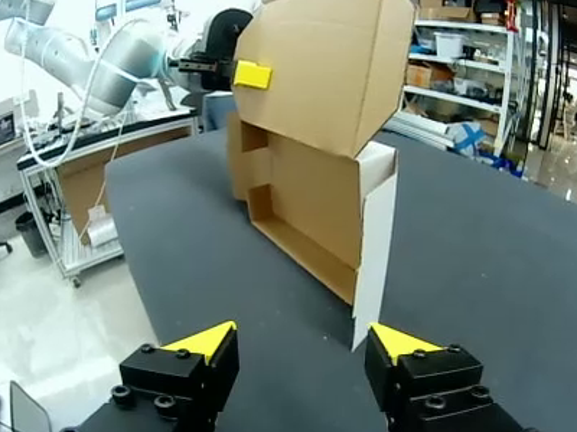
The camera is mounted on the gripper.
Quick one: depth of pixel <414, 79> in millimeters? 2650mm.
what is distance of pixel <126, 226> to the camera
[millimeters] 398mm.
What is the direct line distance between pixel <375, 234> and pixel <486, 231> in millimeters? 268mm.
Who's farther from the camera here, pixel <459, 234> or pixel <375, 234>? Pixel <459, 234>.
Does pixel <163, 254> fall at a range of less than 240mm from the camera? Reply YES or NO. NO.
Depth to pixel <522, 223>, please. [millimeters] 363mm.
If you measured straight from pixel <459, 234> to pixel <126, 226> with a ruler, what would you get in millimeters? 463mm.
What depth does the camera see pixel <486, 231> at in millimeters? 355mm.
